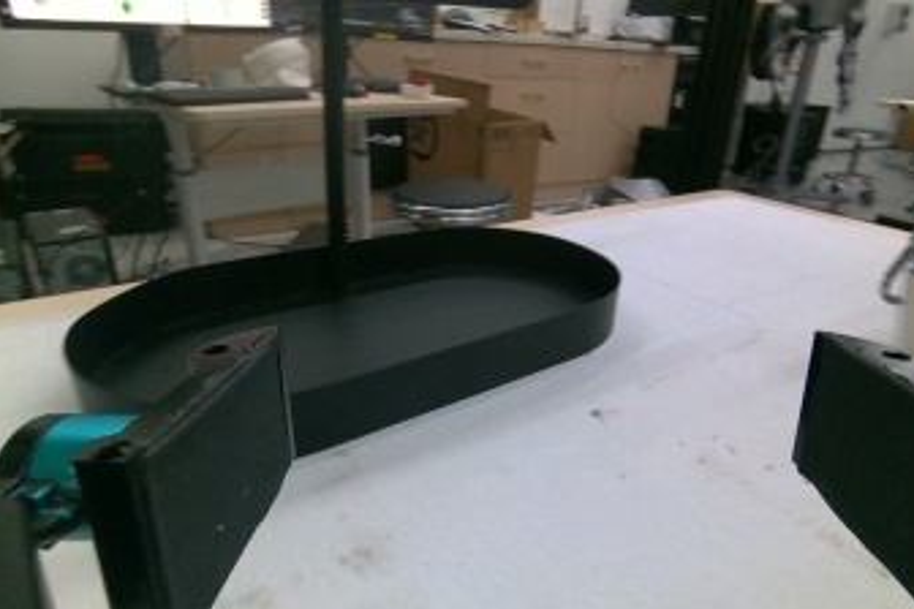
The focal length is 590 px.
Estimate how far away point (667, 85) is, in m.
3.359
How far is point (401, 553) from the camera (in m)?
0.198
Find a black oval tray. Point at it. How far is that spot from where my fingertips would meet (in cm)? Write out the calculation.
Where the fingertips would meet: at (534, 365), depth ≈ 11.4 cm
Black oval tray: at (461, 305), depth ≈ 38.0 cm
Ahead = object depth − fingertip depth = 38.0 − 11.4 = 26.6 cm
Right of the fingertips ≈ -2.5 cm
Down from the fingertips ≈ -2.0 cm
Straight-line distance = √(ahead² + right² + down²) = √(26.6² + (-2.5)² + (-2.0)²) = 26.8 cm
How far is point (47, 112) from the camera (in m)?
2.220
